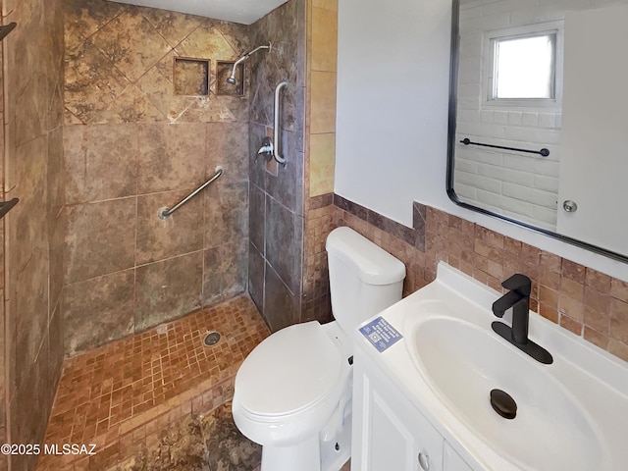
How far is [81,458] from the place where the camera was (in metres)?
1.49

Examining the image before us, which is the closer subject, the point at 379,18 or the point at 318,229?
the point at 379,18

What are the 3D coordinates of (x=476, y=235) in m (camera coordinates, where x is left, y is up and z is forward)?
(-0.51, 0.00, 1.08)

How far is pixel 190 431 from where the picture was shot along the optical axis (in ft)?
5.66

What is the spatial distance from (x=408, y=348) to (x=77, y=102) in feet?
6.71

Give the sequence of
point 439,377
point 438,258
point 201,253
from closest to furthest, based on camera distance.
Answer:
point 439,377 → point 438,258 → point 201,253

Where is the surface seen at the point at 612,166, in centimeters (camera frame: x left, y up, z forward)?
(-66, 15, 76)

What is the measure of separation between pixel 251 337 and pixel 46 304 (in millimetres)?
1121

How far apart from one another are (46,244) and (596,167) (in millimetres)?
2035

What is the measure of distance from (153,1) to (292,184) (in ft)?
4.02

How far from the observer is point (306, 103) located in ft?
5.43

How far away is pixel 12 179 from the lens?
1135 millimetres

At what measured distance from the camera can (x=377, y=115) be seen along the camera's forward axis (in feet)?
4.72

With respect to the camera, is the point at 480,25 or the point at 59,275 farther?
the point at 59,275

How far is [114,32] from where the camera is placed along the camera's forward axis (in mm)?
1859

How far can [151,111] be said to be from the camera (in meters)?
2.04

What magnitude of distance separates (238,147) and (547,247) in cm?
199

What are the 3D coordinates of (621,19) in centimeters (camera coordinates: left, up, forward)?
(-66, 46, 73)

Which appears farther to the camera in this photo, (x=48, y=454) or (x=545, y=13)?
(x=48, y=454)

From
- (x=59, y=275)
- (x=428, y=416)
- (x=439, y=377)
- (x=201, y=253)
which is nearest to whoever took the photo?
(x=428, y=416)

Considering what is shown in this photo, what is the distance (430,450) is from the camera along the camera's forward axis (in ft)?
2.47

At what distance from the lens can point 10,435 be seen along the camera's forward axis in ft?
3.78

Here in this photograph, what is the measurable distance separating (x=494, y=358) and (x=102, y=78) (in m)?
2.24
